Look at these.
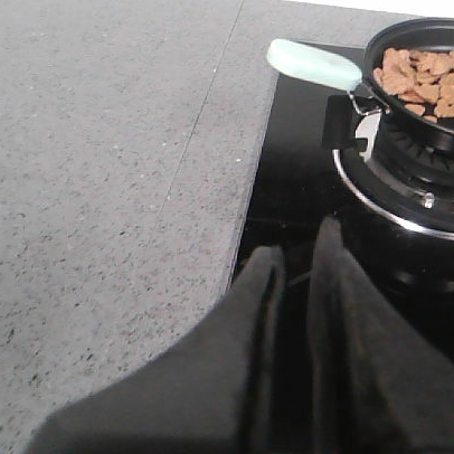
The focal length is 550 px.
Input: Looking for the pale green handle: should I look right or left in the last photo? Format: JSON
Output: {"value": "right"}
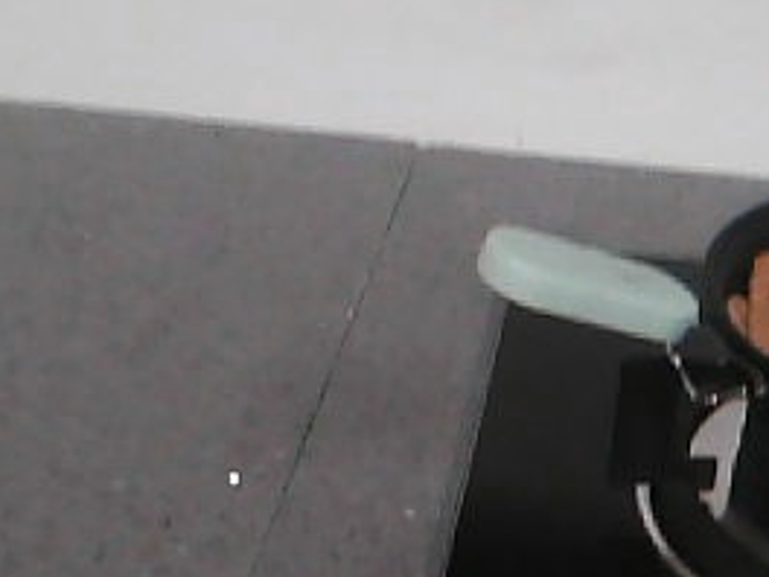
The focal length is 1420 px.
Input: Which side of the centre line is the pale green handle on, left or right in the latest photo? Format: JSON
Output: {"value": "right"}
